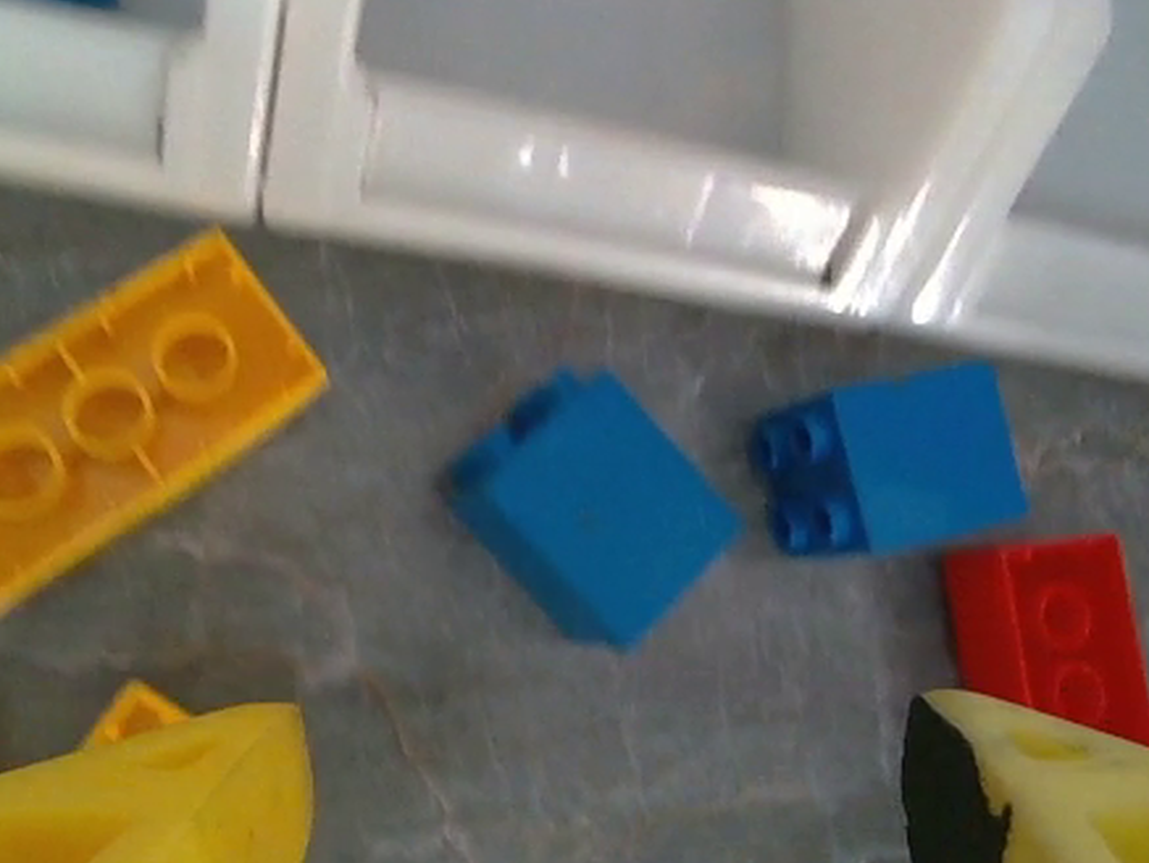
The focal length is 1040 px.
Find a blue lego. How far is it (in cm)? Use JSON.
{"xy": [590, 509], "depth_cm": 17.8}
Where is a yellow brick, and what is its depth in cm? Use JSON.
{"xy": [82, 432], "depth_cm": 16.5}
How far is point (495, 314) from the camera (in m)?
0.213
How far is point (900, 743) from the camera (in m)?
0.220
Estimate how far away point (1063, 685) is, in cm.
21.5
